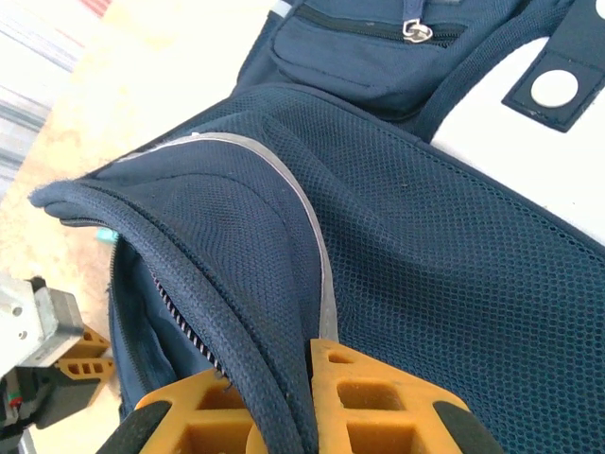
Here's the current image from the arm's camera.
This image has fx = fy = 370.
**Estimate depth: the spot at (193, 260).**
about 0.064m

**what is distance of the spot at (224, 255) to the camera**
about 0.070m

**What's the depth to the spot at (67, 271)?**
about 0.440m

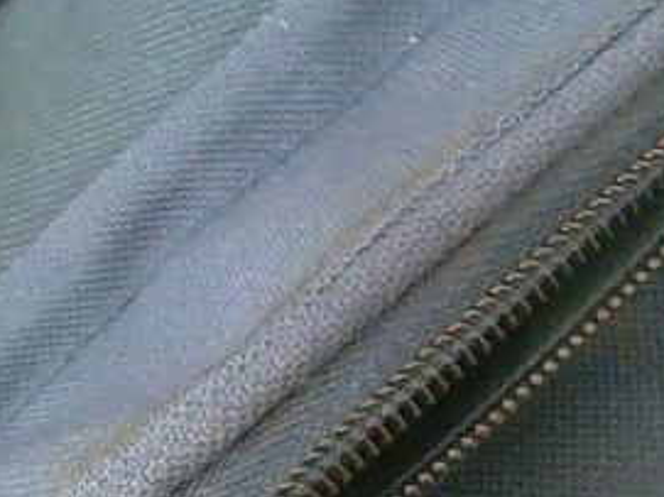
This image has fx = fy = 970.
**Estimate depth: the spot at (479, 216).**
about 0.091m

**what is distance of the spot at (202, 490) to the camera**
about 0.085m

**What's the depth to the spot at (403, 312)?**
about 0.090m

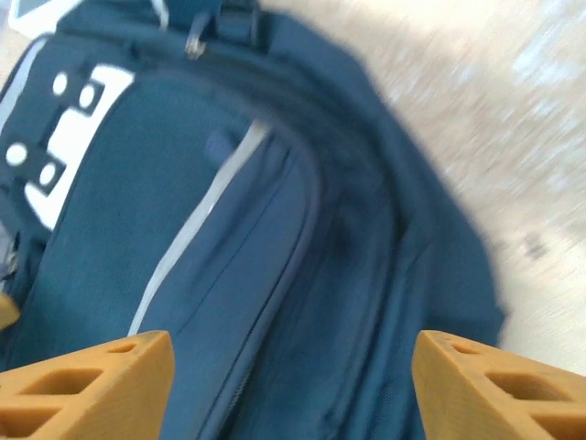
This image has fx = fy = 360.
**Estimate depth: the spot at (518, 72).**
about 0.199m

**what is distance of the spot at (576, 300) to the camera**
about 0.170m

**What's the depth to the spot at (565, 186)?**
about 0.180m

